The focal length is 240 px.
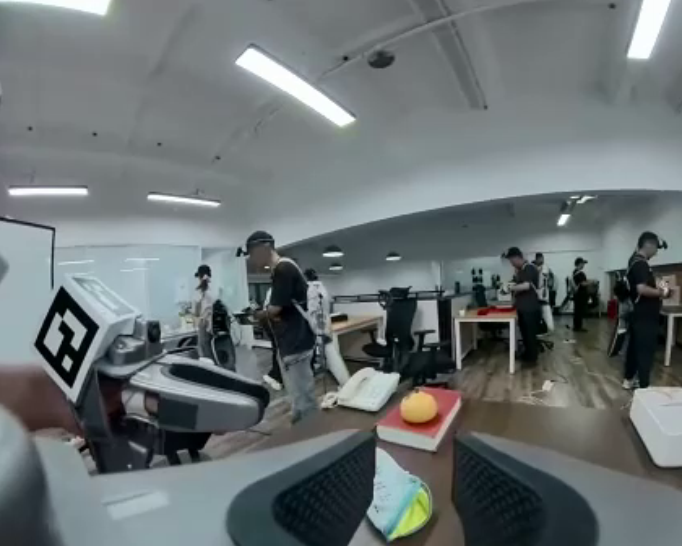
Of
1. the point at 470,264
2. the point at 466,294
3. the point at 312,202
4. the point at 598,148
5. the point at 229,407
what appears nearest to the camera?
the point at 229,407

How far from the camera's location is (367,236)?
598.5 centimetres

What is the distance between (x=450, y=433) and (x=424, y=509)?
0.920ft

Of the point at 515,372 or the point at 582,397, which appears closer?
the point at 582,397

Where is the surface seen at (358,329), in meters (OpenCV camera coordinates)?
(0.198, 0.694, 3.019)

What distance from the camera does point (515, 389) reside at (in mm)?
1924

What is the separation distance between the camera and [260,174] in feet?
15.448

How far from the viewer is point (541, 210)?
4270 millimetres

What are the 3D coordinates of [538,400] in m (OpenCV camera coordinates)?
(1.794, 1.164, 1.582)

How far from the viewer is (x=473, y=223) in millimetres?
5094

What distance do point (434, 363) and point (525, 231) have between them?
4487mm

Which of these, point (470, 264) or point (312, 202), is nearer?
point (312, 202)

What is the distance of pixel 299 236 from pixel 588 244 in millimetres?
5962

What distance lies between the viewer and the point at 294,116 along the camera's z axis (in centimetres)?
323.7

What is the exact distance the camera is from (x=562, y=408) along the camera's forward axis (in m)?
0.468

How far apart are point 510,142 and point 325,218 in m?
2.895

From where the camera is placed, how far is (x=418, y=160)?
3084mm

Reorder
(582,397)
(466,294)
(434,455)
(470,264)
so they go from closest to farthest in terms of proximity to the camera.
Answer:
(434,455) → (582,397) → (466,294) → (470,264)

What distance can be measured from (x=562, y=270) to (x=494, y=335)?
246.0cm

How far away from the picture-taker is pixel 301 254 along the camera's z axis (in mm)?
6476

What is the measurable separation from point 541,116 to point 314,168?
134.77 inches

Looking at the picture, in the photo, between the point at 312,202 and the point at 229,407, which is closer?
the point at 229,407

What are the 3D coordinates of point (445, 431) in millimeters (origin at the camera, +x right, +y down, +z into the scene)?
(263, 423, 524)
